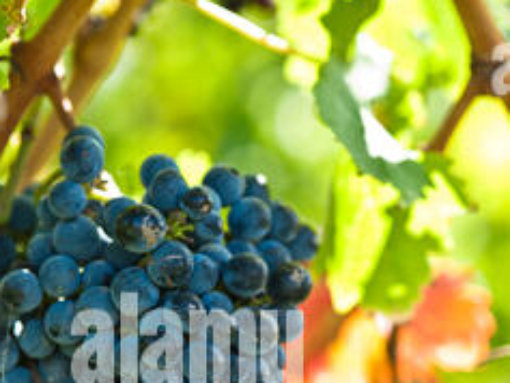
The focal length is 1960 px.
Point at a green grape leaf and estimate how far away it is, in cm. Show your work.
Location: (356, 233)
Endpoints: (343, 313), (362, 175)
Size in pixels = √((362 − 343)² + (313 − 175)²) = 139 px
Actual size ≈ 4.8 cm
Depth = focal length × actual size / size in pixels = 1960 × 4.8 / 139 = 67.7 cm
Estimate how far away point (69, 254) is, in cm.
57.0
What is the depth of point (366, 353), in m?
0.813
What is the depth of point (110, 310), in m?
0.554
